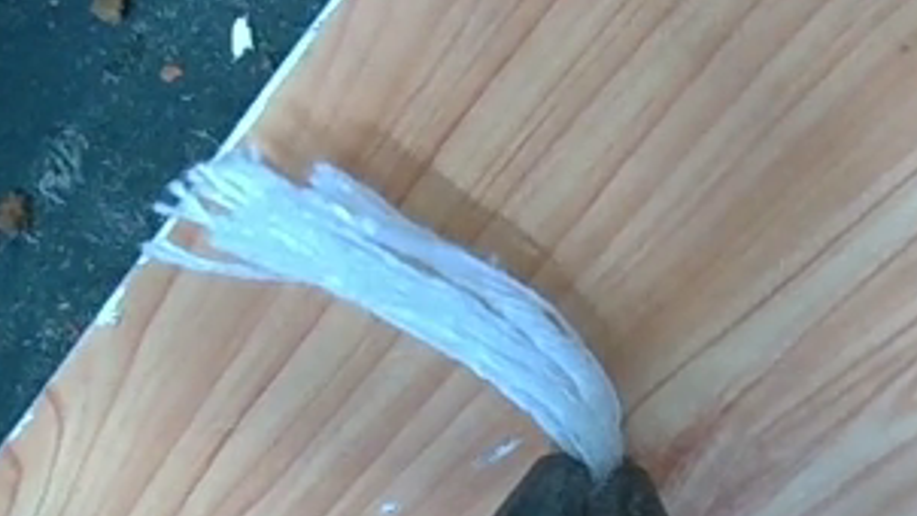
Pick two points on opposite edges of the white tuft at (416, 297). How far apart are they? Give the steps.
Physical size: about 5.0 cm
Edge pixels: (181, 183), (618, 395)
Size in pixels = sqrt((618 - 181)^2 + (395 - 183)^2) = 486 px
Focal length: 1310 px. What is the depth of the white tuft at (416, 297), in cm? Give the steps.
Depth = focal length * physical size / size in pixels = 1310 * 5.0 / 486 = 13.5 cm
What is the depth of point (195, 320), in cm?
14.1
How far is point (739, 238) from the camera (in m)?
0.130
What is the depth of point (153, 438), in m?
0.152
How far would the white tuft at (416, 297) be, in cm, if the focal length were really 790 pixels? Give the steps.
Depth = focal length * physical size / size in pixels = 790 * 5.0 / 486 = 8.1 cm
